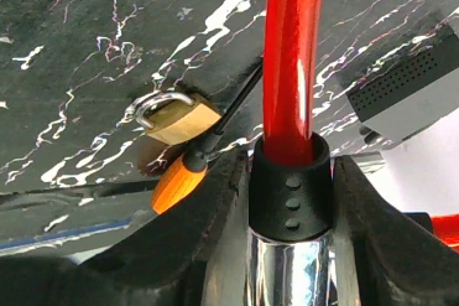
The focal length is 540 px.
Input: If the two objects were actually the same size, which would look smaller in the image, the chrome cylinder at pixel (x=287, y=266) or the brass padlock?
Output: the brass padlock
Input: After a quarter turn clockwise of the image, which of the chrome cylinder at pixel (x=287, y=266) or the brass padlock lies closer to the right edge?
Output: the brass padlock
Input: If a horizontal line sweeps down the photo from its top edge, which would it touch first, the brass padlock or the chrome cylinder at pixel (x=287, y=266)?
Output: the brass padlock
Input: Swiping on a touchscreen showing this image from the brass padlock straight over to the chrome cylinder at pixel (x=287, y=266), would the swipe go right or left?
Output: right
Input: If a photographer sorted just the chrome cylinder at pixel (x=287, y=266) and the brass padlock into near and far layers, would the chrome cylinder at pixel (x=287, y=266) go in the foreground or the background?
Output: the foreground
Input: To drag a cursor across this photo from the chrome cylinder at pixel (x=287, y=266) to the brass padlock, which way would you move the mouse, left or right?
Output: left
